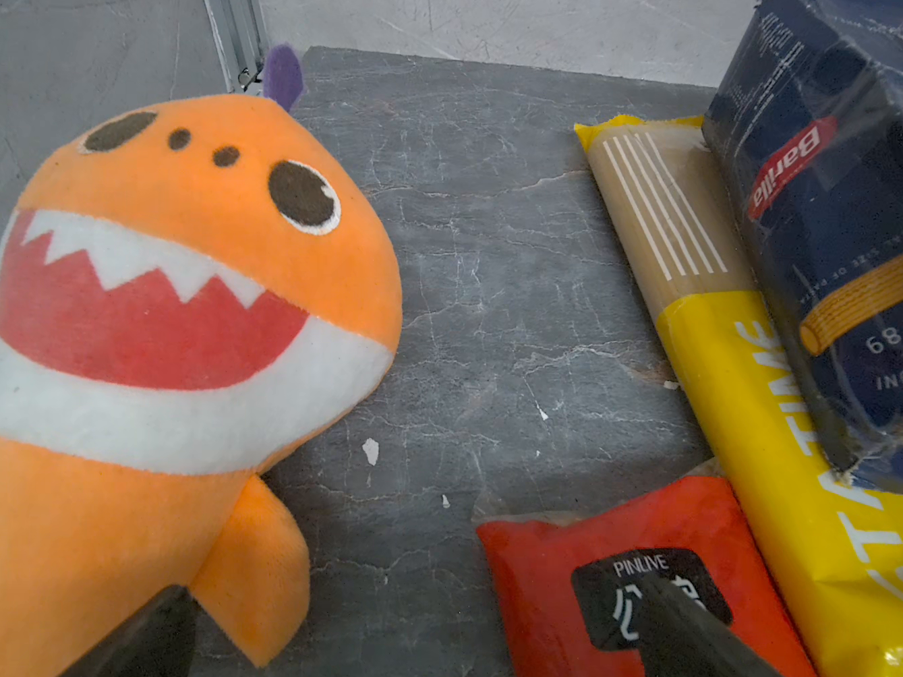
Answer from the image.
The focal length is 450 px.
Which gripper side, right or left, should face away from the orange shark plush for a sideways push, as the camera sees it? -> right
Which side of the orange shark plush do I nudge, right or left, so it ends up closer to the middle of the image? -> left
